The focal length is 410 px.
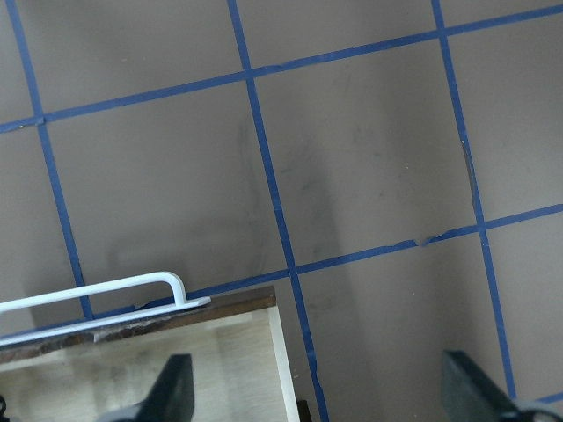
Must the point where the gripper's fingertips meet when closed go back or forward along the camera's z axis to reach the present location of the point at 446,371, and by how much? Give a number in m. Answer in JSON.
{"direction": "back", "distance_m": 0.018}

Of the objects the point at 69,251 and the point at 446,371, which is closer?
the point at 446,371

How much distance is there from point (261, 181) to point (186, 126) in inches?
4.29

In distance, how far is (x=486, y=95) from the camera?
1.625 ft

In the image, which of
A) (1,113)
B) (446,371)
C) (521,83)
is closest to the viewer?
(446,371)

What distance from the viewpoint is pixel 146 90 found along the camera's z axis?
1.543 feet

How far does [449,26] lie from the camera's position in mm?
489

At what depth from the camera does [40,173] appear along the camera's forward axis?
46.6cm

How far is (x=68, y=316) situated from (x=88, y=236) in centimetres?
9.8

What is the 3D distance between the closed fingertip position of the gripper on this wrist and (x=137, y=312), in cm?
23.9

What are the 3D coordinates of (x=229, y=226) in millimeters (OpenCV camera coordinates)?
(-68, 21, 483)

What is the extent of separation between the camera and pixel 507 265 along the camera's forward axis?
1.663 ft

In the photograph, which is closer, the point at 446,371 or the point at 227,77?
the point at 446,371

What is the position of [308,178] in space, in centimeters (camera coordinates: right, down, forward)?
(2.6, -3.6, 48.7)

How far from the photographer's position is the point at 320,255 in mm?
492

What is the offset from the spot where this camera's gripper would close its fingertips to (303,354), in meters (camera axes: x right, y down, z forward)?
(0.010, 0.118, 0.336)

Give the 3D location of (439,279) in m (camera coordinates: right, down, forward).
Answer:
(0.189, 0.087, 0.502)

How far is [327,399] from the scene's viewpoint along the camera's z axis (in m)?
0.500

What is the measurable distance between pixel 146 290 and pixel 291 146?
242 mm

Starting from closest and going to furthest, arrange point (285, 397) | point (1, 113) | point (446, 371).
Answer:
point (446, 371), point (285, 397), point (1, 113)

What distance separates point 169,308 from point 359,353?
0.266m

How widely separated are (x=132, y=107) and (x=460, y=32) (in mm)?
401

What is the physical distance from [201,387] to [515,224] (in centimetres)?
41.3

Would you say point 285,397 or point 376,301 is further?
point 376,301

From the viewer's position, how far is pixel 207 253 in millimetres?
483

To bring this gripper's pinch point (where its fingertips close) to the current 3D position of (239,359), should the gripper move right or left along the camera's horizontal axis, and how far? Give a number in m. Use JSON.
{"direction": "left", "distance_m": 0.054}

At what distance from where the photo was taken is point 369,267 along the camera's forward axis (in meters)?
0.496
